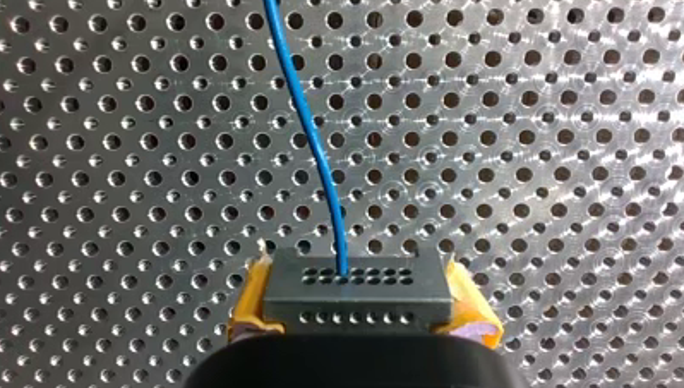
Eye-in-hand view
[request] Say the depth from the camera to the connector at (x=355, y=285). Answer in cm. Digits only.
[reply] 11.4
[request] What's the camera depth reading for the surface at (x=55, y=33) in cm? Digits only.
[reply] 26.9
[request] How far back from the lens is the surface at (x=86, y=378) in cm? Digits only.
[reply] 31.3
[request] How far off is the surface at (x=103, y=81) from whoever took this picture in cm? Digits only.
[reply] 27.3
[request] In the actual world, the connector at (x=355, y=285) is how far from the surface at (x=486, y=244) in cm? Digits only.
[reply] 19.1
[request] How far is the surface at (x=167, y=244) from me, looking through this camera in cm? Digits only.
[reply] 29.6
